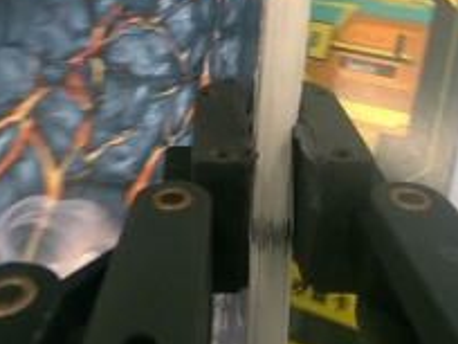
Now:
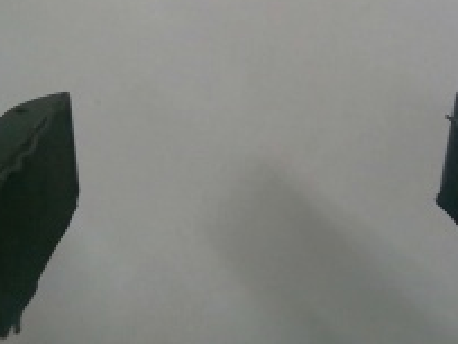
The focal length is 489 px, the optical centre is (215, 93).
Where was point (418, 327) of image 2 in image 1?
out of view
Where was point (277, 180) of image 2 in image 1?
out of view
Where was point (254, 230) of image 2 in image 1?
out of view
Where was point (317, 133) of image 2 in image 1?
out of view
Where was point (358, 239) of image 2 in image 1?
out of view
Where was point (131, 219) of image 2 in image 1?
out of view
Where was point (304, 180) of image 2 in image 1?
out of view
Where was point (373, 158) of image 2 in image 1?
out of view
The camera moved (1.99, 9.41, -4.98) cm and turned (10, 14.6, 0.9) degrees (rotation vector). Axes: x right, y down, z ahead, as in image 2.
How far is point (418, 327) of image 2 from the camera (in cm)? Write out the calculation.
In image 1: out of view, so can't triangulate
Depth: about 12.4 cm
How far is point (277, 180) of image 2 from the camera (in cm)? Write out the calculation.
In image 1: out of view, so can't triangulate
Depth: about 14.5 cm
